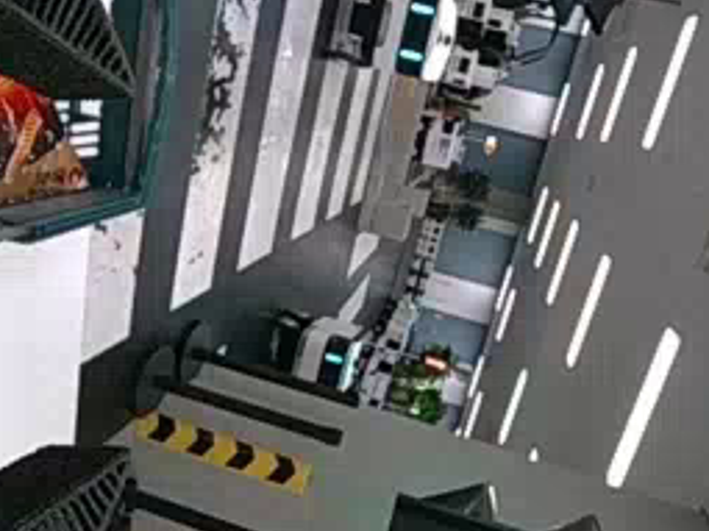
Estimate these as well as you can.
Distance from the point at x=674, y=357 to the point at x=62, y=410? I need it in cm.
Approx. 404.5 cm.
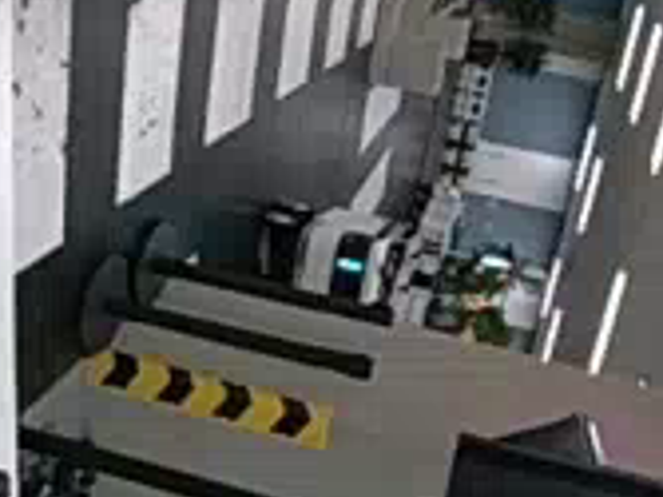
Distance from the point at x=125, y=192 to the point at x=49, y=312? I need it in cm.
Approx. 48.9 cm.
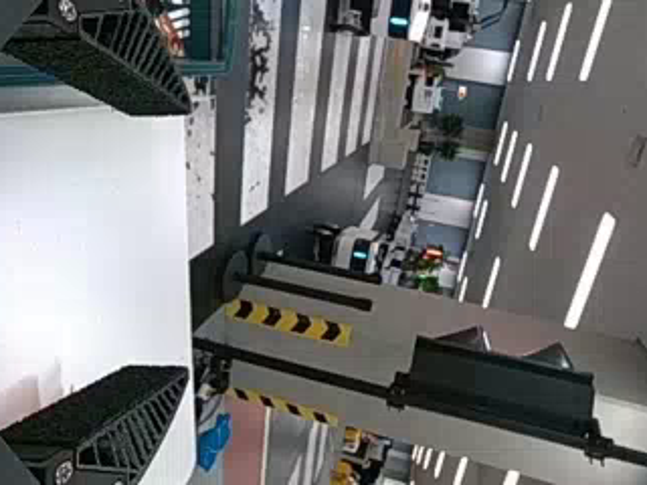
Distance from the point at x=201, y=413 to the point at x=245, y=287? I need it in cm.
Approx. 80.2 cm.
